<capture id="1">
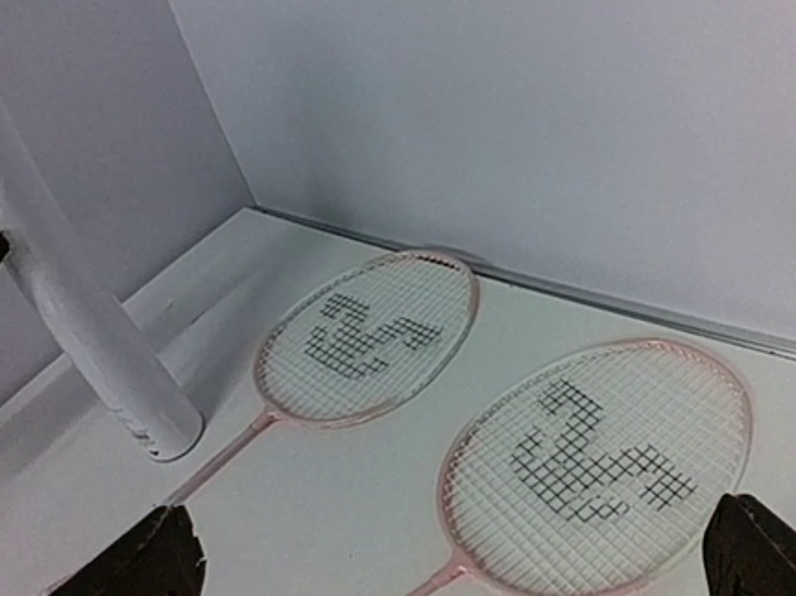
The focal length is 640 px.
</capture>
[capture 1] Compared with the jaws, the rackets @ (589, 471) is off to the right.
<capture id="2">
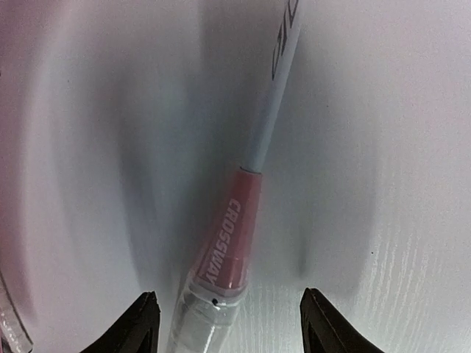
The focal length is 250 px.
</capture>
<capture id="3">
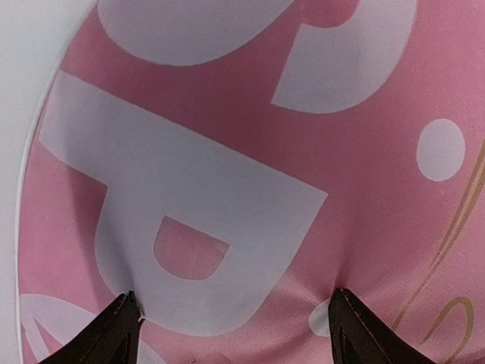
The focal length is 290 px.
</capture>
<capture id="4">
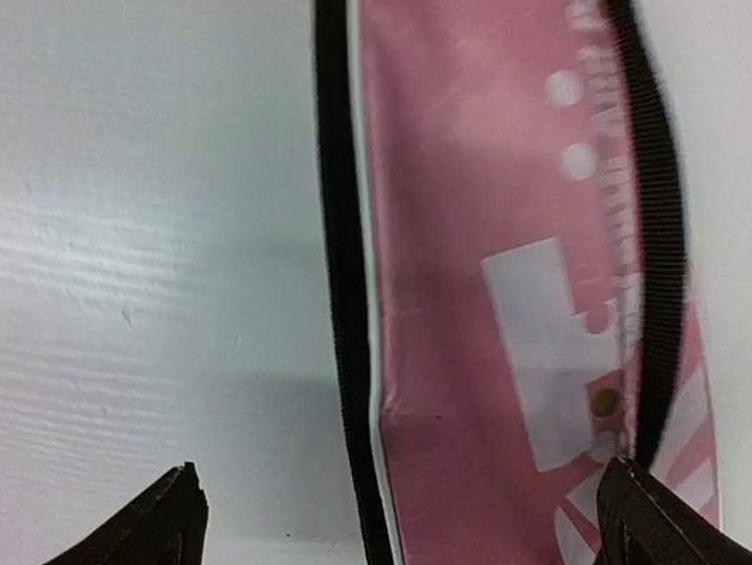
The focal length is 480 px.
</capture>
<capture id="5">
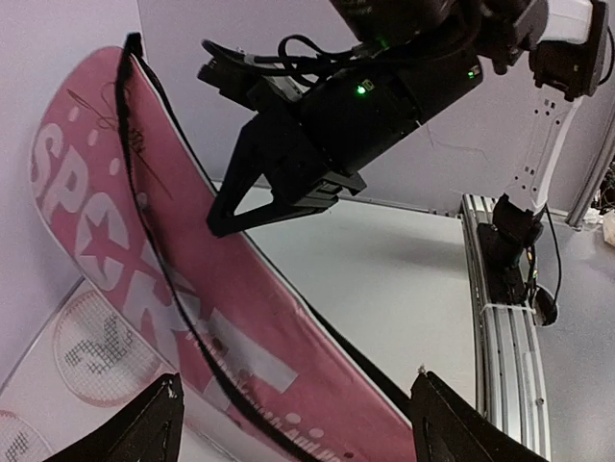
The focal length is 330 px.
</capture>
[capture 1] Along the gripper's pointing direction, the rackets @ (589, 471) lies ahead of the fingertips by 23 centimetres.
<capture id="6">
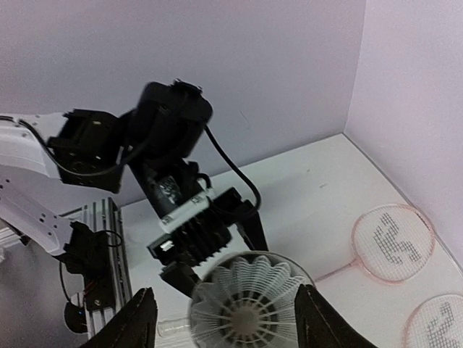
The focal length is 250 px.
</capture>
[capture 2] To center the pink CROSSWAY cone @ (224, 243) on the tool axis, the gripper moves 0 centimetres to the left and 2 centimetres up.
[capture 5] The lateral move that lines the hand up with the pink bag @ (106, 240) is 17 centimetres to the left.
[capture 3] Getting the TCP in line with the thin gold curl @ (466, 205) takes 9 centimetres to the right and 4 centimetres up.
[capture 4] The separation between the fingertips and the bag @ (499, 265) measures 10 centimetres.
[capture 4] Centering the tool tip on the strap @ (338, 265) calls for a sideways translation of 2 centimetres to the left.
